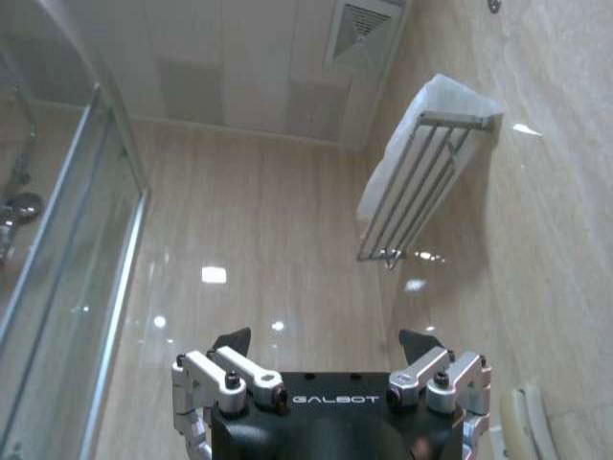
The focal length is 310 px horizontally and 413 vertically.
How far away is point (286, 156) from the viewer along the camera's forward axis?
5.470ft

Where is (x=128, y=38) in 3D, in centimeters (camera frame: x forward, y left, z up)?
(132.9, 78.5, 62.5)

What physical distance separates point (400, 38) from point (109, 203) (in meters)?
1.302

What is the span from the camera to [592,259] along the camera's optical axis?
0.541 m

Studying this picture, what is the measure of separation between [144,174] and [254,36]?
662mm

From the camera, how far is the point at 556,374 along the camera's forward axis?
1.952 ft

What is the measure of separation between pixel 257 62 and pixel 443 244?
101.2cm

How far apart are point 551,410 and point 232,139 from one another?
1512mm

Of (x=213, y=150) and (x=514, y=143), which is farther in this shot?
(x=213, y=150)

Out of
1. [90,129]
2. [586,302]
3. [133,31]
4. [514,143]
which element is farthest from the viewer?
[133,31]

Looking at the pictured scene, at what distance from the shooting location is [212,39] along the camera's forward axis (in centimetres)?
134.6

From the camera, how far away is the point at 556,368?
0.593 meters

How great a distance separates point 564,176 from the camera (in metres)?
0.596

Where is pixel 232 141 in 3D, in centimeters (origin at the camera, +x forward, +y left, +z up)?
(164.0, 41.4, 36.2)

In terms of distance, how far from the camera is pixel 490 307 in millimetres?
771

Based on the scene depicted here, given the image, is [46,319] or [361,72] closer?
[46,319]

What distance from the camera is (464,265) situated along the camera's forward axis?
0.881m

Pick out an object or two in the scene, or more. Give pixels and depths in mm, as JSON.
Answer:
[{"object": "wall towel rack", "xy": [421, 182], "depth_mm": 930}]
